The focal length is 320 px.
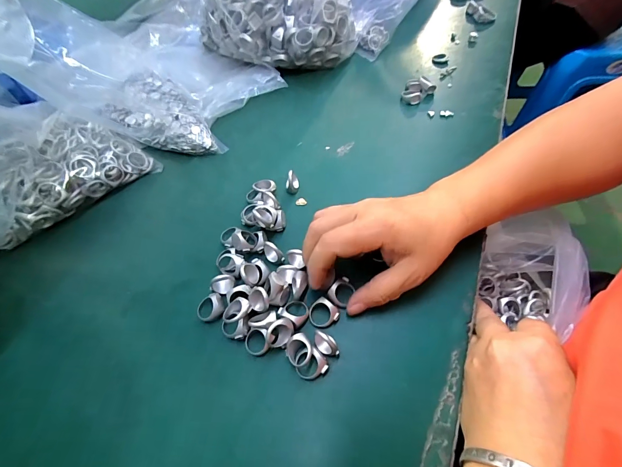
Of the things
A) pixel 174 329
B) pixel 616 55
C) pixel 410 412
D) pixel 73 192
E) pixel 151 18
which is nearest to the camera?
pixel 410 412

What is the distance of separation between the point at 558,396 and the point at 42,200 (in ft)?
1.43

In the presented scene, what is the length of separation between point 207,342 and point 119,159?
0.752 ft

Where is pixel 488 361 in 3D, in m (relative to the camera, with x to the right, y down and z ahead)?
(0.111, 0.080, 0.203)

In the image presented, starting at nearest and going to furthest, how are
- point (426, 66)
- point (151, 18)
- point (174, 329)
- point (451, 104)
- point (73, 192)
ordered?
point (174, 329) < point (73, 192) < point (451, 104) < point (426, 66) < point (151, 18)

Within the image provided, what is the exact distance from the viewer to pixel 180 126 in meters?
0.38

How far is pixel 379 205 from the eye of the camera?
24.5cm

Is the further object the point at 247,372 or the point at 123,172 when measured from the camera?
the point at 123,172

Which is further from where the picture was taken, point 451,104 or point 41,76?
point 451,104

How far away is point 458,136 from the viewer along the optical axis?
0.37 metres

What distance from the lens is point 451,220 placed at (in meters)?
0.24

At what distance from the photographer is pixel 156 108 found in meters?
0.40

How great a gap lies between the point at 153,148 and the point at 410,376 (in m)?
0.36

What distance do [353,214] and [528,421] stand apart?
0.523ft

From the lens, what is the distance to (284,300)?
263 mm

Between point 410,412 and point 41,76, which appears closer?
point 410,412

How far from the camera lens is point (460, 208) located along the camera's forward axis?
0.25 m

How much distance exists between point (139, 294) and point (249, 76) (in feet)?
1.02

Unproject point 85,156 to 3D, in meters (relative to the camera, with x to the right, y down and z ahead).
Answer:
(-0.232, -0.080, 0.334)

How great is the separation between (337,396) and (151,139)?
13.57 inches

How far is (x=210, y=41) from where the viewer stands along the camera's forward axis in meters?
0.50

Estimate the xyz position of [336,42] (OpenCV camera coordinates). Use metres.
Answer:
(0.033, -0.253, 0.431)

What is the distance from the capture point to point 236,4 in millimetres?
414
